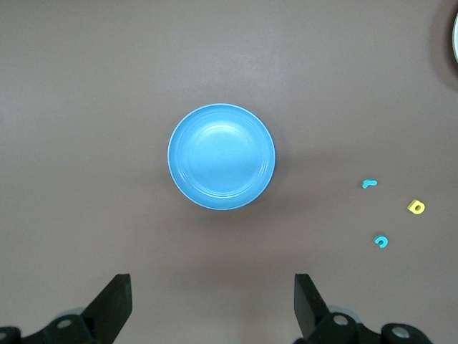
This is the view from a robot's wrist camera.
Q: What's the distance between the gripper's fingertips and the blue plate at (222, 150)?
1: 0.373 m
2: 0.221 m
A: 1
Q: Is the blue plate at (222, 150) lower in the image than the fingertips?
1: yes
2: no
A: 2
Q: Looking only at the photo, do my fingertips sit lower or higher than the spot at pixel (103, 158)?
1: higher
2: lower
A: 2
